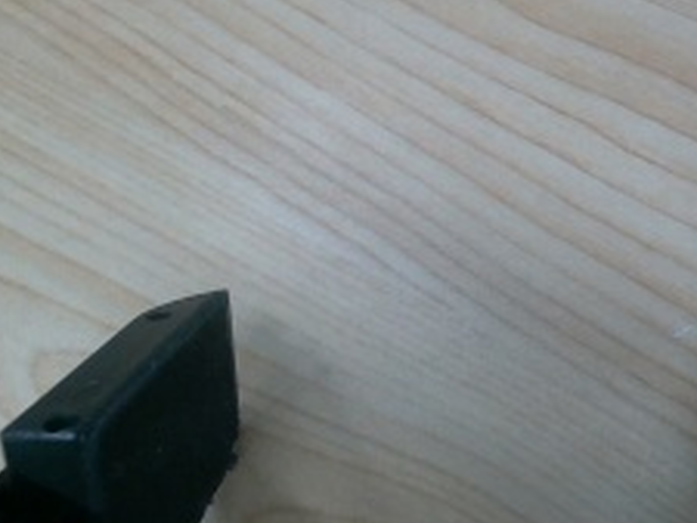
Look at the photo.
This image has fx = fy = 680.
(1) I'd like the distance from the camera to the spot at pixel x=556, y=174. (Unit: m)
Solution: 0.120
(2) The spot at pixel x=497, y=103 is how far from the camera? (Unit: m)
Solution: 0.131
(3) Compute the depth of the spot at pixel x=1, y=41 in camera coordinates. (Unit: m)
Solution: 0.156
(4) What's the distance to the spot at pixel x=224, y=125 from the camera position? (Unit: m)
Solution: 0.136
